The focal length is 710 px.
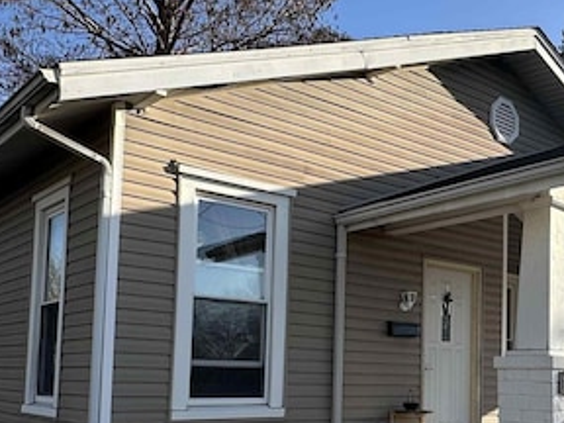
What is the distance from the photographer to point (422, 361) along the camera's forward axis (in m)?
7.14

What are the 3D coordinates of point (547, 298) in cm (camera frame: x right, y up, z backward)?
(196, -64, -507)

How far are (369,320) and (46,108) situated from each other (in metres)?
3.37

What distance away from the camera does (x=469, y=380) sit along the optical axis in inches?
302

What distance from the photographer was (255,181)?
20.7 ft

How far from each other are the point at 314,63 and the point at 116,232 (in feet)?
7.64

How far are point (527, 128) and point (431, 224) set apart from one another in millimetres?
3368

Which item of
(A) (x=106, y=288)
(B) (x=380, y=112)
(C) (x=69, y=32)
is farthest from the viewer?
(C) (x=69, y=32)

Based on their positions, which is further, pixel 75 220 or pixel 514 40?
pixel 514 40

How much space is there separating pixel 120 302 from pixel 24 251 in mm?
2356

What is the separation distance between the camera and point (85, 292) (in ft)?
18.8

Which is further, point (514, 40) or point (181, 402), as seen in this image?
point (514, 40)

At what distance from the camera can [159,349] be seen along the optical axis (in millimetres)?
5531

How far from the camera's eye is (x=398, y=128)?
7.56 meters

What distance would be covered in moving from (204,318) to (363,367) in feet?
5.60

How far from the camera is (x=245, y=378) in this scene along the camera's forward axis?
19.7 feet

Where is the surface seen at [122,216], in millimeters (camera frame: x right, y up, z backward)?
(-1179, -56, -5551)

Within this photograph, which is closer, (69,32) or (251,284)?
(251,284)

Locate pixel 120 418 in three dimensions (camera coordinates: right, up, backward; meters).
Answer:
(-1.19, -1.53, -5.26)

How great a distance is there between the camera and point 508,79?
879 centimetres

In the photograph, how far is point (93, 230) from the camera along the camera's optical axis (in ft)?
18.9

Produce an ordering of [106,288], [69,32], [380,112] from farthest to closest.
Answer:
1. [69,32]
2. [380,112]
3. [106,288]

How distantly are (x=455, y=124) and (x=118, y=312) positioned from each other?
452 cm
